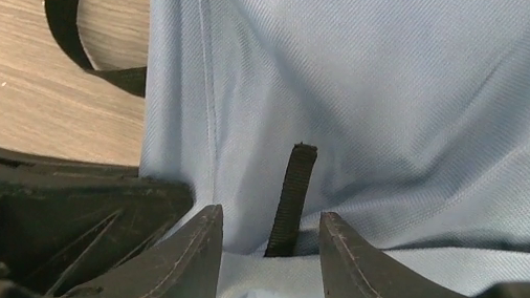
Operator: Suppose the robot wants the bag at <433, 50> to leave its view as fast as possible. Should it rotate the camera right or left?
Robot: left
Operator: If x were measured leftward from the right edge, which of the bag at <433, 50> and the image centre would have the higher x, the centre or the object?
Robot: the centre
